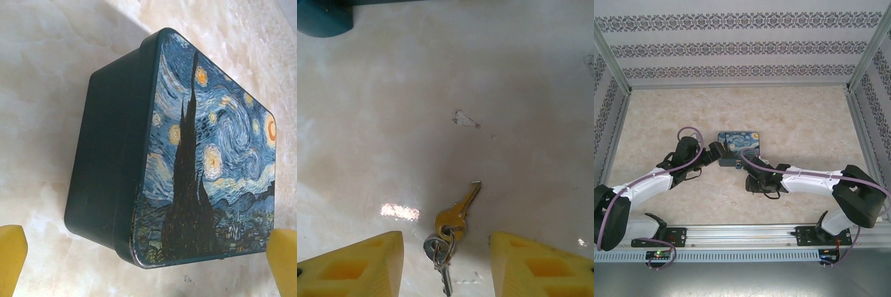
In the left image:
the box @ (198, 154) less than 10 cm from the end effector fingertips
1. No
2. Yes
2.
